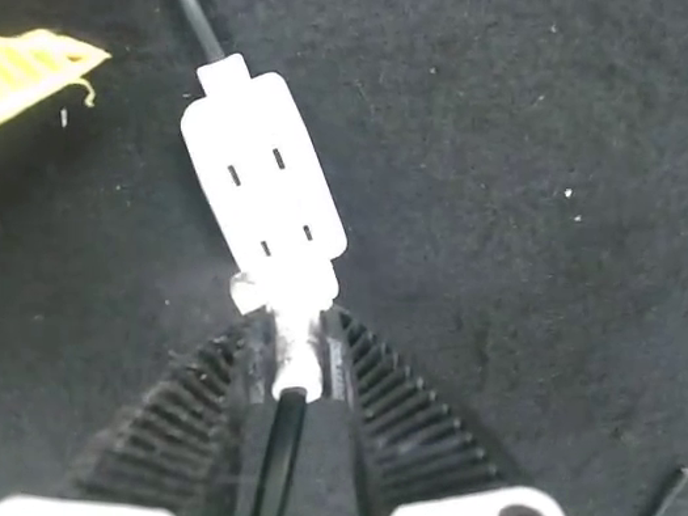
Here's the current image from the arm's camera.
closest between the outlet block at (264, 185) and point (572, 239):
the outlet block at (264, 185)
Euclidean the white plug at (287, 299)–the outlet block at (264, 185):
30 mm
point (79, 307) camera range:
175 mm
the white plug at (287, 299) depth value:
143 mm
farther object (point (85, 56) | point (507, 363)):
point (507, 363)
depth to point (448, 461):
88 mm
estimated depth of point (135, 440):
91 mm
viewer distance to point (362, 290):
179 mm
